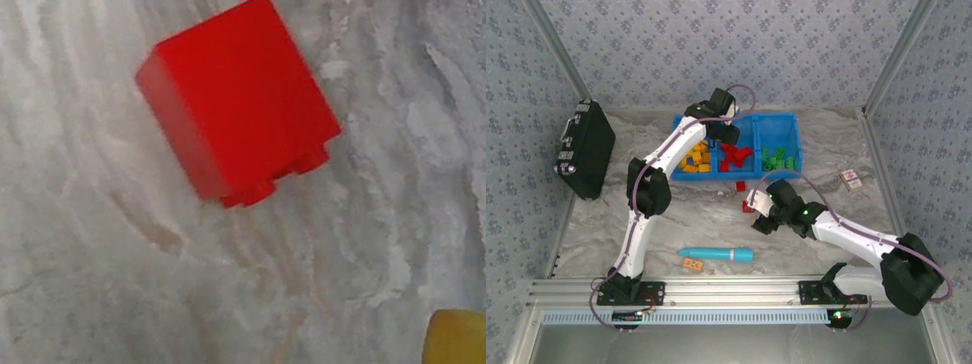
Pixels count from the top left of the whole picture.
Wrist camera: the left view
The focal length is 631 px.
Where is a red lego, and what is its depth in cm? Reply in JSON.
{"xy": [238, 99], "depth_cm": 14.5}
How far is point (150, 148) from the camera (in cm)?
17.0
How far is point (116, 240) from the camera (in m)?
0.16
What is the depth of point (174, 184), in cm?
17.0
